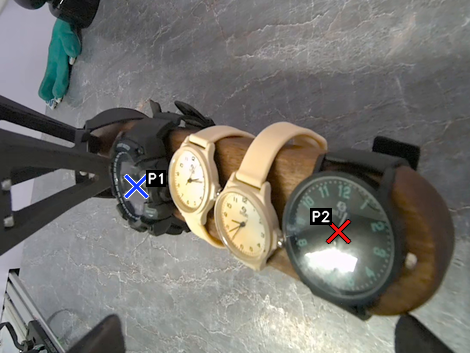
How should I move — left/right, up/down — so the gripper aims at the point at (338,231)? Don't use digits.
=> right by three centimetres / up by three centimetres
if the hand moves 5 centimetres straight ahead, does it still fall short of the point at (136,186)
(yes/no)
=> yes
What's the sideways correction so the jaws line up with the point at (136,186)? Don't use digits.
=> left by seven centimetres
